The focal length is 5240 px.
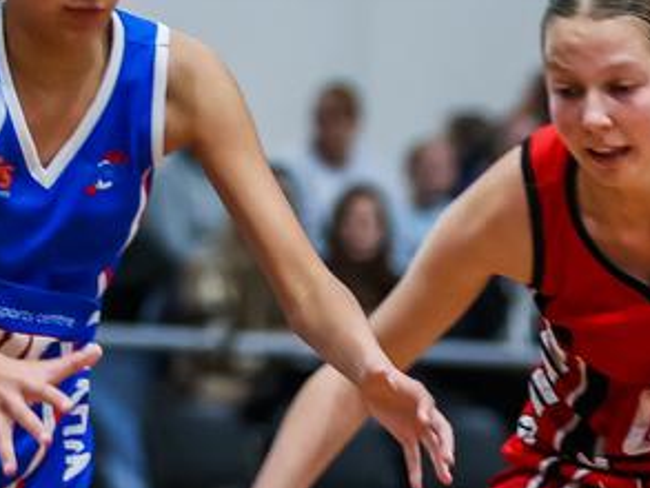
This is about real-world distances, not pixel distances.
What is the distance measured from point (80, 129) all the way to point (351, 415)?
850 millimetres

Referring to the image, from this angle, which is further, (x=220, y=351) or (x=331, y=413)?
(x=220, y=351)

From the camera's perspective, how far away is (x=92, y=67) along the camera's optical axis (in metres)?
7.96

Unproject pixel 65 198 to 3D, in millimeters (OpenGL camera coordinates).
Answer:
(-389, 68, -7859)

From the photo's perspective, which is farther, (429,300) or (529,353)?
(529,353)

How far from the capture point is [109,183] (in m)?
7.94

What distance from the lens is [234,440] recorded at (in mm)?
18283

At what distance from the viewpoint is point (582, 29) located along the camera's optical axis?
7.72 m

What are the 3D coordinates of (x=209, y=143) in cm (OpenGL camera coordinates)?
(-18, 15, -802)

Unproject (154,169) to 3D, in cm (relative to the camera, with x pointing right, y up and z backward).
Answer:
(-27, 12, -815)

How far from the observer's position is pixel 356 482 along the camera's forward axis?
18.7 meters

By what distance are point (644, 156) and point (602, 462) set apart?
0.68 meters

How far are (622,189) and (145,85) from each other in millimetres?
753

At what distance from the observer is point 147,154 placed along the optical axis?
8029 mm

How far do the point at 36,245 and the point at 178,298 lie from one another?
36.4 feet

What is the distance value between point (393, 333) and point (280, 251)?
669 mm

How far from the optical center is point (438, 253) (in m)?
8.34

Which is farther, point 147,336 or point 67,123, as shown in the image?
point 147,336

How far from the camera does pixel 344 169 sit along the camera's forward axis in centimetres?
2034

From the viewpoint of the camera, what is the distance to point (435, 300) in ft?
27.6

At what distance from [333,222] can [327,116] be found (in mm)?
2165
